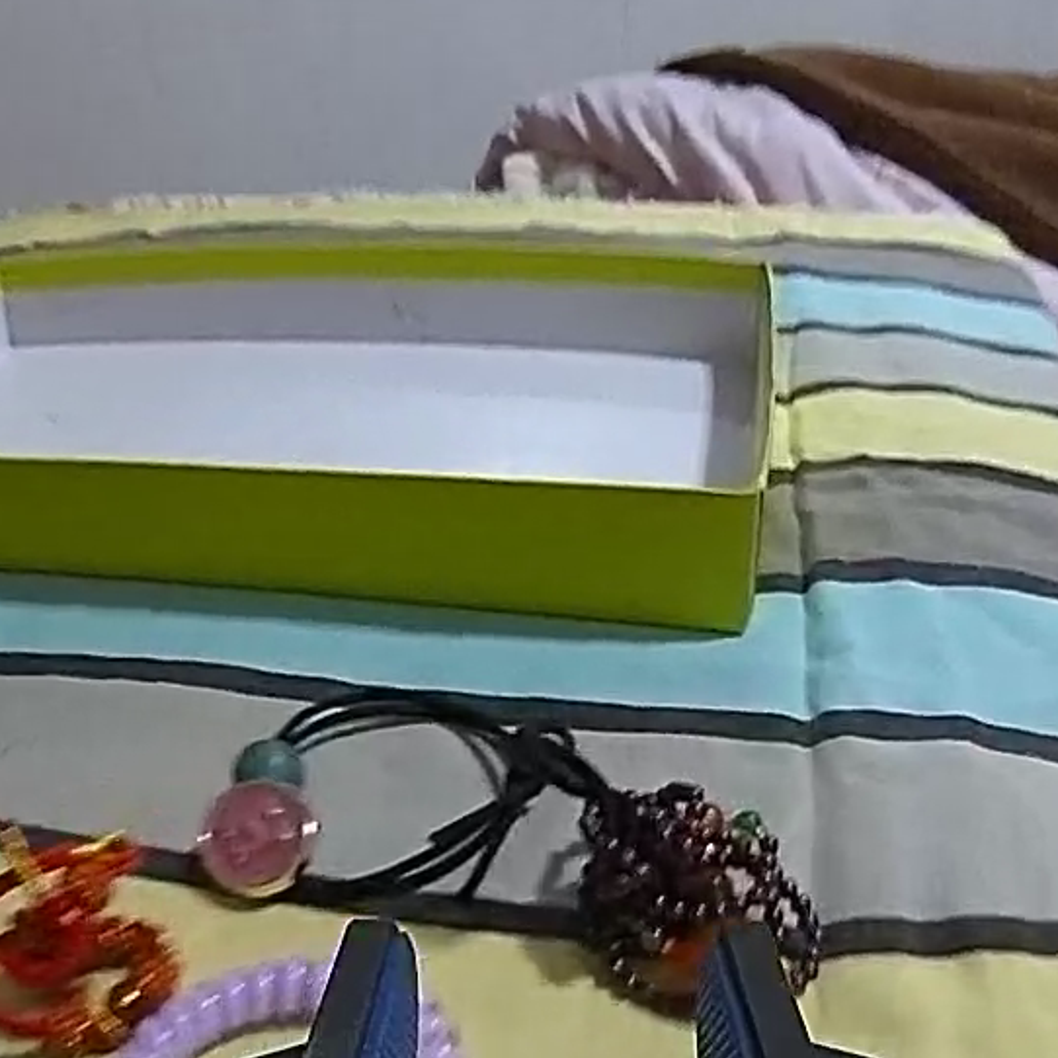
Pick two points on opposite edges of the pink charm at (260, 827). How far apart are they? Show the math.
True size ≈ 2.1 cm
Opposite edges: (228, 893), (282, 785)
Size in pixels = √((282 − 228)² + (893 − 785)²) = 121 px
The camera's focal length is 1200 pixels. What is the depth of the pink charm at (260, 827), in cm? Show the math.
Distance = focal length × true size / size in pixels = 1200 × 2.1 / 121 = 20.8 cm
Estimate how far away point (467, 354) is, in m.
0.375
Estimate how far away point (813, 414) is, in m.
0.330
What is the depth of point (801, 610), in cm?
26.0
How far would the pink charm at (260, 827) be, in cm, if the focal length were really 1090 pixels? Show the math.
Distance = focal length × true size / size in pixels = 1090 × 2.1 / 121 = 18.9 cm
